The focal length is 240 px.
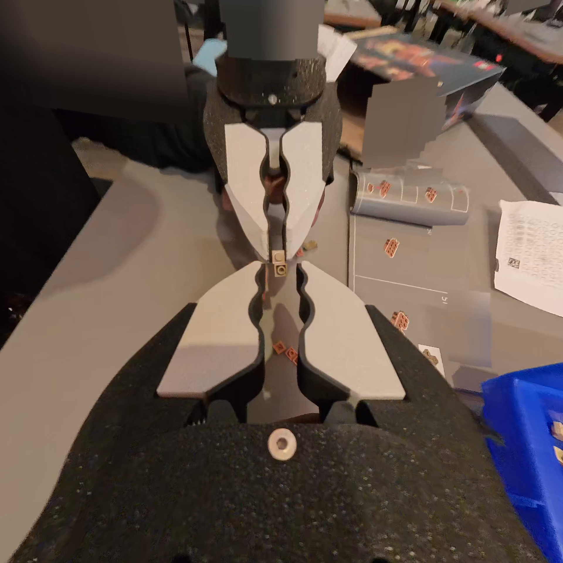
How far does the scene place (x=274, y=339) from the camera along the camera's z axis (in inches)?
7.90

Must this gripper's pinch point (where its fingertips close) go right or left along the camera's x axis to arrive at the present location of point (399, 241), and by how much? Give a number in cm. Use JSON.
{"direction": "right", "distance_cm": 13.5}

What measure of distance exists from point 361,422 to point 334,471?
0.82 inches

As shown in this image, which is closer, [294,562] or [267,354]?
[294,562]

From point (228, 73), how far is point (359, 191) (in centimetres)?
16.9

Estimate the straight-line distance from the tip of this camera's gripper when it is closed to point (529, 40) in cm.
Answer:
270.9

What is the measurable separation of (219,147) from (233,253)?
11.0cm

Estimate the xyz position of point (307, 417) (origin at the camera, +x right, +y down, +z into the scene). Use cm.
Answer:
(1.9, 9.9, 17.1)

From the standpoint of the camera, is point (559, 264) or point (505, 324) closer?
point (505, 324)

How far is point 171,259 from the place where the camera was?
0.236 meters

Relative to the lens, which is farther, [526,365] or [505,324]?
[505,324]

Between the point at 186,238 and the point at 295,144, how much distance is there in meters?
0.154

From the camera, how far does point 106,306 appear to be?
0.204 metres

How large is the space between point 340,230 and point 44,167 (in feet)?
0.983

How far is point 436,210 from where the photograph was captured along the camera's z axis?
263mm

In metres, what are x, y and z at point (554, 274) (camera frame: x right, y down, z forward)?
(0.296, -0.007, 0.256)

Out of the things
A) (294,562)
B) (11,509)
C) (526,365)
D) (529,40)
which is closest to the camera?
(294,562)

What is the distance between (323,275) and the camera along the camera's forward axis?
11.2 centimetres

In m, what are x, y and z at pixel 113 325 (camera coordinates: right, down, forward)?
(-0.139, 0.037, 0.195)

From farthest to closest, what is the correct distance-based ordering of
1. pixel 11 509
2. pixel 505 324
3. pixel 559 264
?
1. pixel 559 264
2. pixel 505 324
3. pixel 11 509

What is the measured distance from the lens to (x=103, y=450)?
0.169 ft

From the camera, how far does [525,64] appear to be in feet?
5.602

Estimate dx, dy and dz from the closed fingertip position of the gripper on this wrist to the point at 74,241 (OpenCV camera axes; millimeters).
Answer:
(-207, -30, 93)

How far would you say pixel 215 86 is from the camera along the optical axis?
6.24 inches

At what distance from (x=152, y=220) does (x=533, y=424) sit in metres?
0.346

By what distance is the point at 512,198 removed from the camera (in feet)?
1.115

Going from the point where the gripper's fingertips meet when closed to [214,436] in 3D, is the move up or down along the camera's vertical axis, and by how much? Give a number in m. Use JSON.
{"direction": "down", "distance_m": 0.043}
